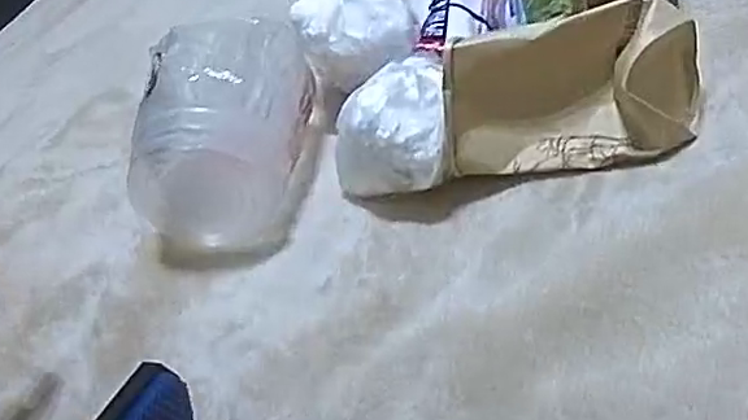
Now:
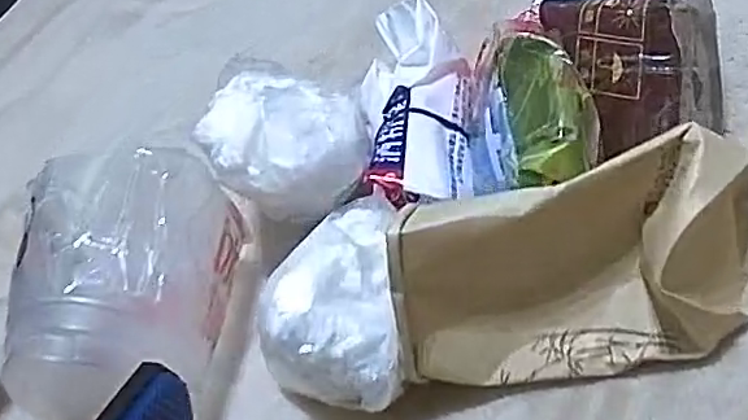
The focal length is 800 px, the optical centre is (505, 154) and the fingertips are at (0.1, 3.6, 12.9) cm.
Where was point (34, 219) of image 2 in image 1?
[162, 64]
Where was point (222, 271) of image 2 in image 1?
[301, 118]
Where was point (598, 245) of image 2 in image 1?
[584, 74]
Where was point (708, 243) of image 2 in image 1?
[662, 74]
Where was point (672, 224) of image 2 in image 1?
[634, 50]
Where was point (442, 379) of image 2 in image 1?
[471, 171]
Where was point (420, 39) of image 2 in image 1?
out of view
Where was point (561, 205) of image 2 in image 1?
[560, 36]
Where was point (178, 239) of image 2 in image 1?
[276, 81]
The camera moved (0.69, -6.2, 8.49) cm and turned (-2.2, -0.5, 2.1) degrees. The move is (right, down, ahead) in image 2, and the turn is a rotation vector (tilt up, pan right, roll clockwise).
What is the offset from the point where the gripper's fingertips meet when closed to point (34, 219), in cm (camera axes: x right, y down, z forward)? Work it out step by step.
Match in image 1: (162, 64)
Lens distortion: too large to triangulate
Depth by eye: about 20.9 cm
Right of the camera: about -14.1 cm
Down from the camera: about 2.0 cm
From the fingertips = (right, down, depth) - fingertips = (-14.1, 2.0, 20.9) - (0.1, 3.6, 12.9) = (-14.2, -1.6, 8.0) cm
Between the fingers? no
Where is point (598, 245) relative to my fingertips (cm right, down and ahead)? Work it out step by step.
Match in image 1: (584, 74)
Lens distortion: small
Corrected for the turn = (584, 74) rotated by (2.2, 0.5, -2.1) degrees = (588, 40)
Parallax in y = 40 - 245 = -205 px
Pixels from centre = 40 - 154 = -114 px
Depth = (focal length * move down - pixels from centre * move ahead) / parallax = (800 * (-6.2) - (-114) * 8.49) / (-205) = (-4960 - (-967.86)) / (-205) = -3992.14 / (-205) = 19.5 cm
Right of the camera = (x - centre x) * depth / focal length = (598 - 505) * 19.5 / 800 = 2.3 cm
Down from the camera = (y - centre y) * depth / focal length = (245 - 154) * 19.5 / 800 = 2.2 cm
From the fingertips = (right, down, depth) - fingertips = (2.3, 2.2, 19.5) - (0.1, 3.6, 12.9) = (2.2, -1.4, 6.6) cm
Between the fingers? no
